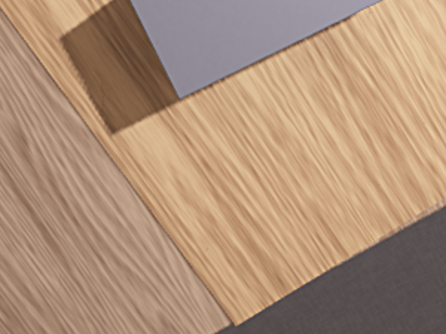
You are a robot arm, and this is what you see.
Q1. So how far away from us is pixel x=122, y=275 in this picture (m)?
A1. 0.491 metres

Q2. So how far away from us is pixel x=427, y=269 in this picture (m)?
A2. 1.206 metres

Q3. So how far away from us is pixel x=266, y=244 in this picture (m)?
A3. 0.489 metres

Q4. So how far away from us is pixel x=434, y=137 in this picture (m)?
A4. 0.477 metres

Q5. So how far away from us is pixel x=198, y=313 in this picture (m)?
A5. 0.502 metres

